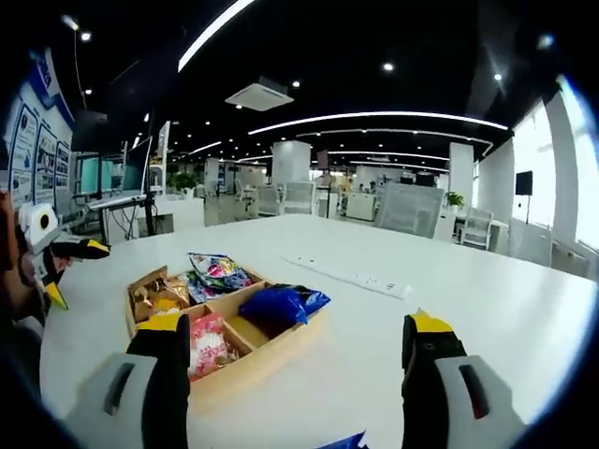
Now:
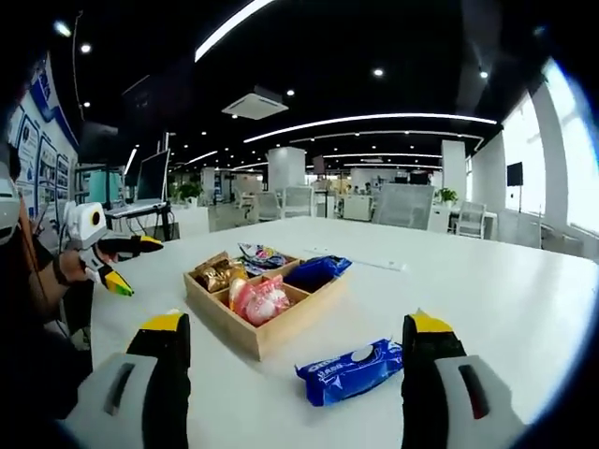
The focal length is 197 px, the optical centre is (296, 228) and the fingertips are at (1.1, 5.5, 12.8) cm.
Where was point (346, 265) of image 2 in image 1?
[322, 302]
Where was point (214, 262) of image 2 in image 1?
[148, 280]
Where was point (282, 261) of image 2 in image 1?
[241, 281]
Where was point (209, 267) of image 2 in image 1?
[141, 287]
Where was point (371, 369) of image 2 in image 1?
out of view
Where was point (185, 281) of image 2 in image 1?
[126, 296]
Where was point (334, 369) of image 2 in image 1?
out of view
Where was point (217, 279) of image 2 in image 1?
[146, 304]
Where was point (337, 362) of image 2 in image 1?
out of view
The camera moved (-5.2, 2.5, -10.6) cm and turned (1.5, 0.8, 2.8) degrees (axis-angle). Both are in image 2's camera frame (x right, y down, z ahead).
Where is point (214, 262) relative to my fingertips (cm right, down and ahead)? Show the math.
Same point in image 1: (148, 280)
Lens distortion: too large to triangulate
Depth: about 29.4 cm
Right of the camera: about -13.2 cm
Down from the camera: about 5.5 cm
From the fingertips = (right, down, depth) - fingertips = (-13.2, 5.5, 29.4) - (1.1, 5.5, 12.8) = (-14.3, 0.0, 16.6) cm
Between the fingers? no
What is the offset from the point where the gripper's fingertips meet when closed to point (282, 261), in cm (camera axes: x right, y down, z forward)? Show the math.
Same point in image 1: (241, 281)
Lens distortion: small
Corrected for the turn = (241, 281) rotated by (-1.5, -0.8, -2.8) degrees = (240, 290)
Shift in x = 240 - 282 = -42 px
Pixels from centre = 240 - 296 = -56 px
Depth = (focal length * move right - pixels from centre * move ahead) / shift = (197 * (-5.2) - (-56) * (-10.6)) / (-42) = (-1024.4 - 593.6) / (-42) = -1618 / (-42) = 38.5 cm
Right of the camera: about -2.9 cm
Down from the camera: about 6.6 cm
From the fingertips = (right, down, depth) - fingertips = (-2.9, 6.6, 38.5) - (1.1, 5.5, 12.8) = (-4.0, 1.1, 25.7) cm
Between the fingers? no
